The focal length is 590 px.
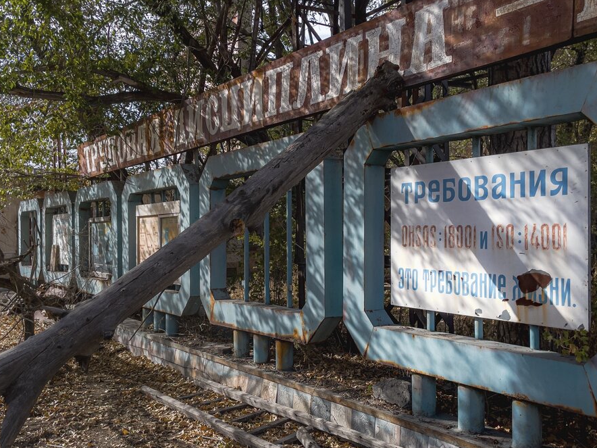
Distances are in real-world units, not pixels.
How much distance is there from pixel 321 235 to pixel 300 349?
269 cm

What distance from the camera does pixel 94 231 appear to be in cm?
1087

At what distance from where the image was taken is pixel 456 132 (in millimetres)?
4305

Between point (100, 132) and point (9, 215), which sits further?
point (9, 215)

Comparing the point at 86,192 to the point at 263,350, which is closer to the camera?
the point at 263,350

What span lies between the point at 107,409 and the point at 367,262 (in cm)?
378

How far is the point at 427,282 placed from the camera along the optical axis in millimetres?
4590

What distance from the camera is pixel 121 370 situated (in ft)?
28.0

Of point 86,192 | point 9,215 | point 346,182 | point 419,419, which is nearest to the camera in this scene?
point 419,419

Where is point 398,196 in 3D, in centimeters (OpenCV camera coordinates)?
(83, -23, 491)

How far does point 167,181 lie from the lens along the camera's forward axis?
8367 millimetres

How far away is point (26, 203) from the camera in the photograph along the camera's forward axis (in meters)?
14.6

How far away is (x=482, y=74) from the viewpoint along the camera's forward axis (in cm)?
768

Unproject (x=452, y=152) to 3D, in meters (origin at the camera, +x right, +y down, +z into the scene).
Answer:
(4.17, -1.94, 15.91)

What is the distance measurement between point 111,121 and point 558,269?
8.10 meters

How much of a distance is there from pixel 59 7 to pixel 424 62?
539cm

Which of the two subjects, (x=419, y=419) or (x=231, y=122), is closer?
(x=419, y=419)

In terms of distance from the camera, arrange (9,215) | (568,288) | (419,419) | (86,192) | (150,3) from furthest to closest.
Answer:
(9,215), (86,192), (150,3), (419,419), (568,288)

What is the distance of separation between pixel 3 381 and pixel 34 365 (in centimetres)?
16

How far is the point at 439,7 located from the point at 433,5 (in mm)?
74

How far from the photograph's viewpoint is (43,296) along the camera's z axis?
26.5 feet

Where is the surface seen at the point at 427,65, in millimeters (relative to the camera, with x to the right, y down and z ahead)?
(1031, -1267, 4703)

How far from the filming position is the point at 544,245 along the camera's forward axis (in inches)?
148
